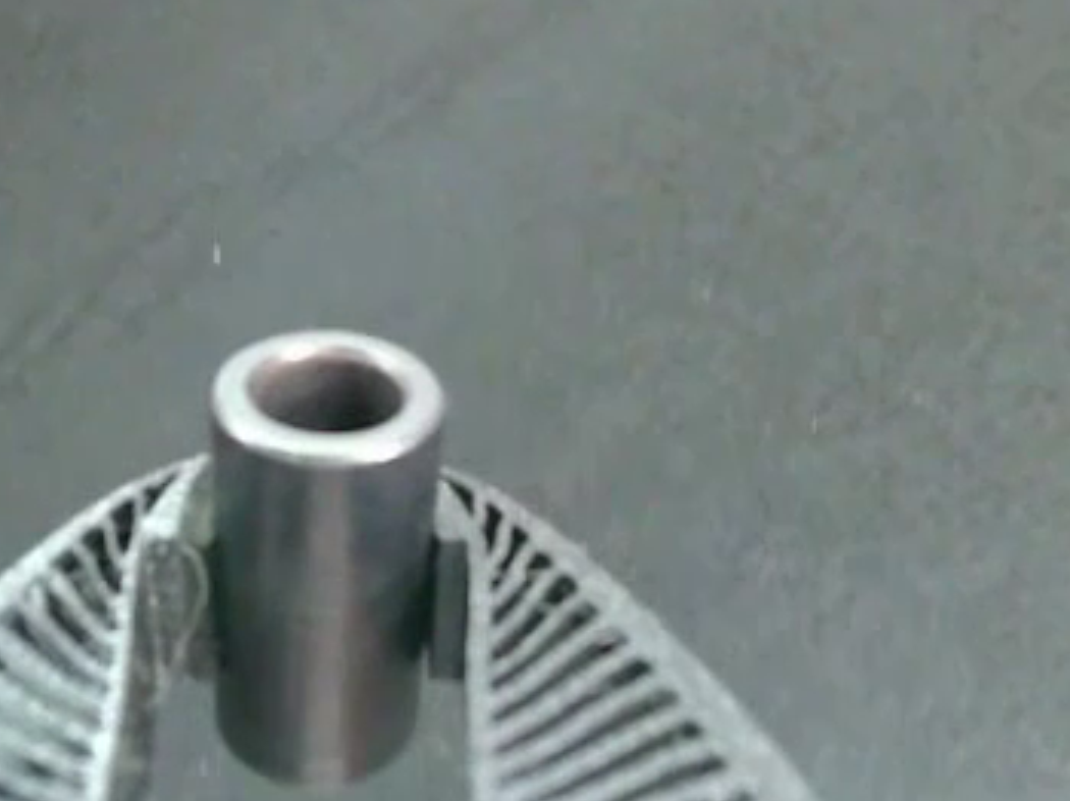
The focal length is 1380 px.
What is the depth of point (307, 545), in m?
0.114
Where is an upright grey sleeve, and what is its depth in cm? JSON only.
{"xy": [313, 505], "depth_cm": 11.2}
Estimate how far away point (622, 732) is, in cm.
9.4
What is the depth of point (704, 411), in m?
0.256
